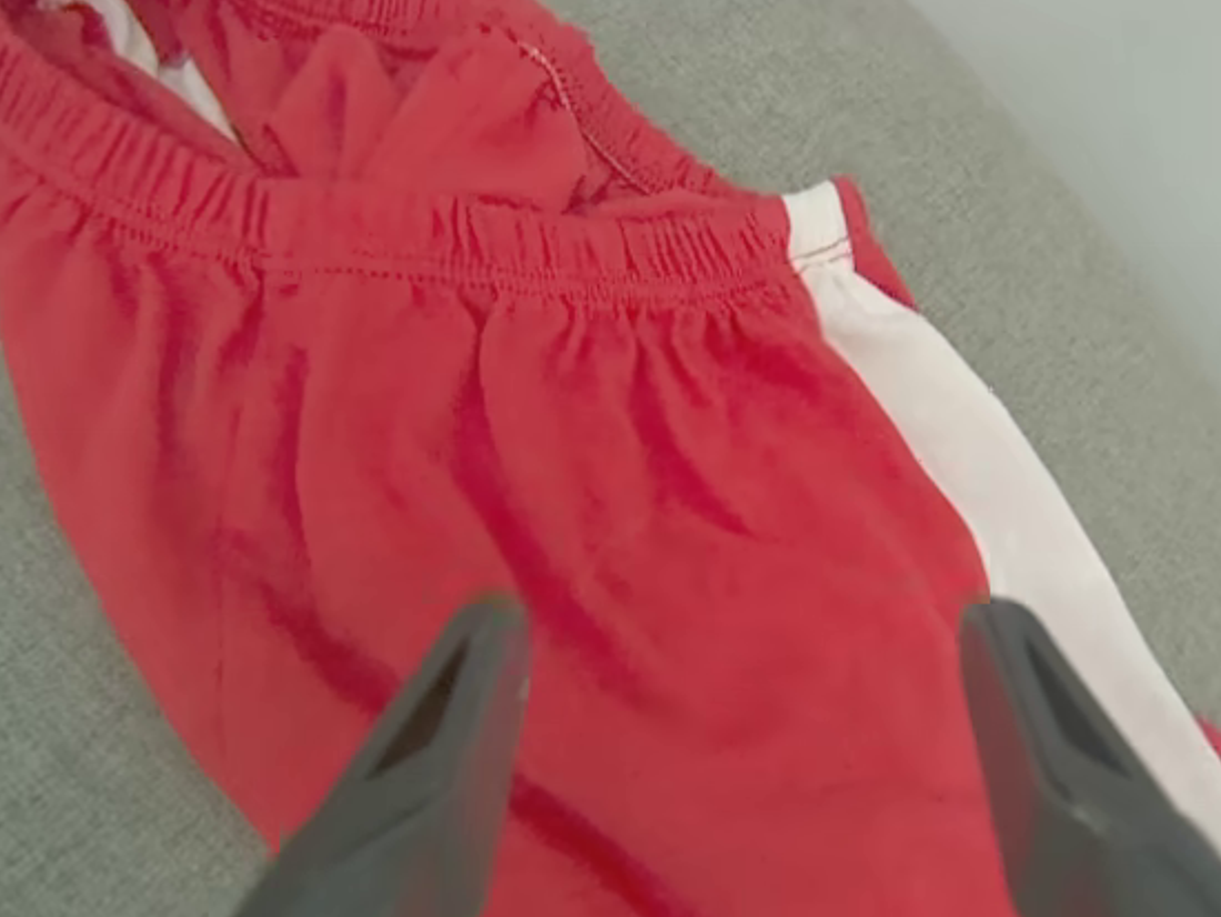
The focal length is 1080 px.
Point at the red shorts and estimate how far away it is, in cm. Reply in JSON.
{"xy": [527, 487], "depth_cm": 17.8}
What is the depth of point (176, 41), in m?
0.185
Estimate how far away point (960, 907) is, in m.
0.177
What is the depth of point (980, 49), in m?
0.436
